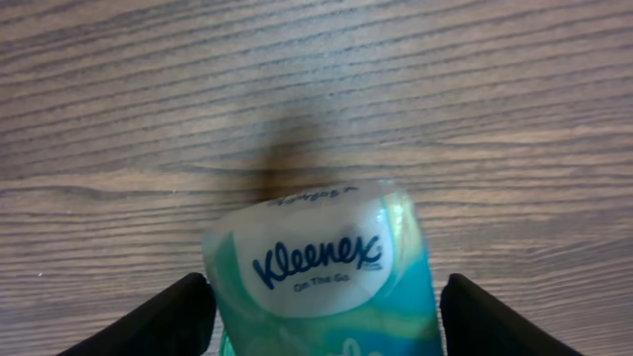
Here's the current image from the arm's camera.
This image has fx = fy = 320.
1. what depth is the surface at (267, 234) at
0.081 meters.
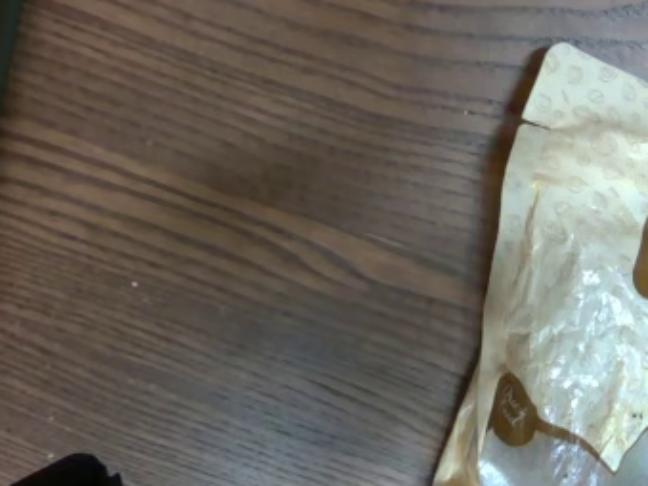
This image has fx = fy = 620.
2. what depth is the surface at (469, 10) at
0.196 meters.
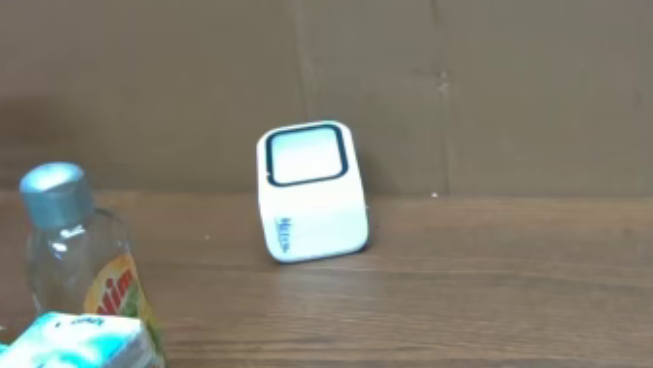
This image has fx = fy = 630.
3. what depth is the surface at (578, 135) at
0.568 meters.
